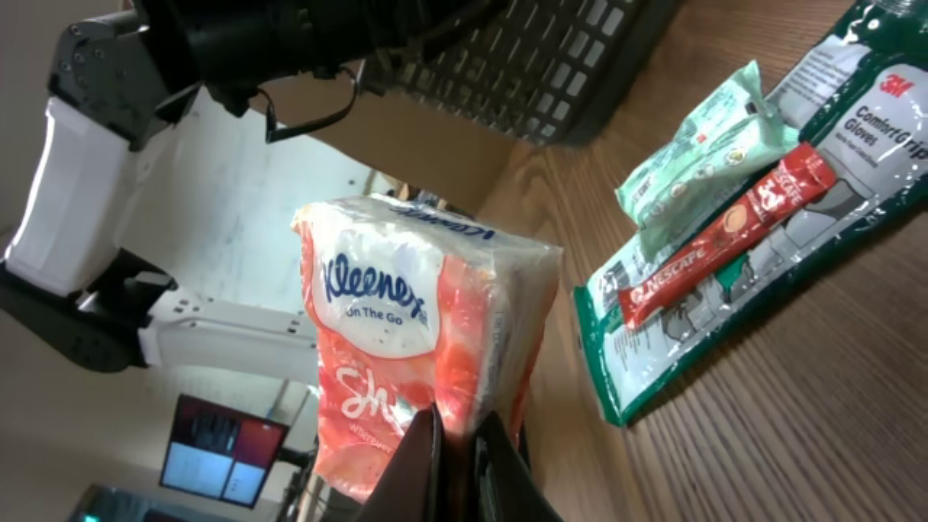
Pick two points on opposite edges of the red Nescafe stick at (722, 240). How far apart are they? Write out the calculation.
Physical span ~ 15.3 cm
Edge pixels: (623, 319), (823, 160)
Span in pixels = sqrt((823 - 623)**2 + (319 - 160)**2) = 256 px
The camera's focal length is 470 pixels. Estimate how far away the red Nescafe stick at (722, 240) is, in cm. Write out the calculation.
Distance from the camera = focal length * physical span / span in pixels = 470 * 15.3 / 256 = 28.1 cm
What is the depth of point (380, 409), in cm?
10.0
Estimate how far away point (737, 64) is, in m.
0.366
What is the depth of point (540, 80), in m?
0.528
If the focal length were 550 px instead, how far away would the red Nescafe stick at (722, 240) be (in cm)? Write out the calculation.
Distance from the camera = focal length * physical span / span in pixels = 550 * 15.3 / 256 = 32.9 cm
